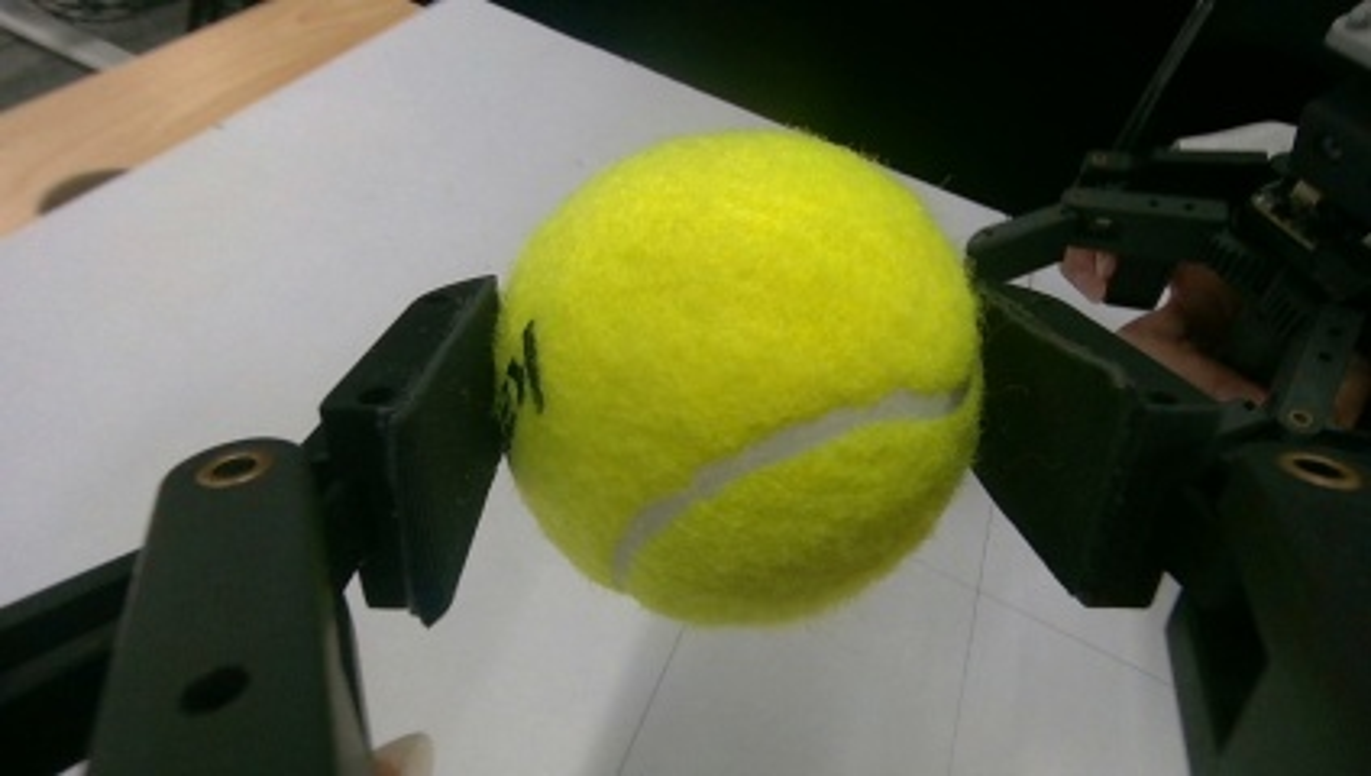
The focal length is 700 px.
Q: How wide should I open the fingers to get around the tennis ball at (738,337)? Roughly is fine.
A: About 6 centimeters.
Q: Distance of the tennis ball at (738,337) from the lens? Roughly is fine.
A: About 8 centimeters.
